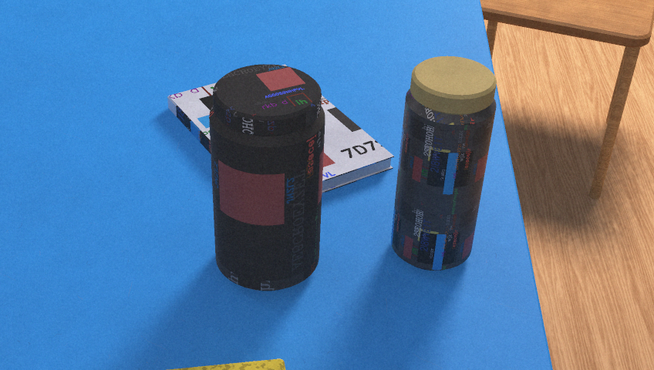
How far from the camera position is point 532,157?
2.449 meters

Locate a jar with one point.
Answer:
[267,175]

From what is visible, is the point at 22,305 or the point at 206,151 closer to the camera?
the point at 22,305

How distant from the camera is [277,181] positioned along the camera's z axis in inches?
22.98

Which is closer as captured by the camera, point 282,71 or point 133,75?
point 282,71

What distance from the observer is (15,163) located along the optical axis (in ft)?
2.500

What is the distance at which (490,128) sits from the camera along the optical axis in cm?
60.8

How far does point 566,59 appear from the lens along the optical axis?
291.1 centimetres

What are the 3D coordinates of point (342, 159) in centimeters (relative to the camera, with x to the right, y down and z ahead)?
(1.3, -2.1, 76.1)

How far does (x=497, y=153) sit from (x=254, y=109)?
30.8 centimetres

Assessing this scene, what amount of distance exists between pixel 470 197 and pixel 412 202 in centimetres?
4.0

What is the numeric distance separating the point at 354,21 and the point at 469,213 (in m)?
0.418

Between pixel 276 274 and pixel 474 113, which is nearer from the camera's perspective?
pixel 474 113

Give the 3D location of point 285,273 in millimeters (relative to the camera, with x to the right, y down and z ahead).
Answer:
(-29, 62, 633)

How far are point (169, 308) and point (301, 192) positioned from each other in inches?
5.00

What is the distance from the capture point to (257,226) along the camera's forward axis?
0.605m

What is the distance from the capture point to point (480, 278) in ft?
2.187

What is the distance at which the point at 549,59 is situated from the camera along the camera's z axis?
290.7 cm
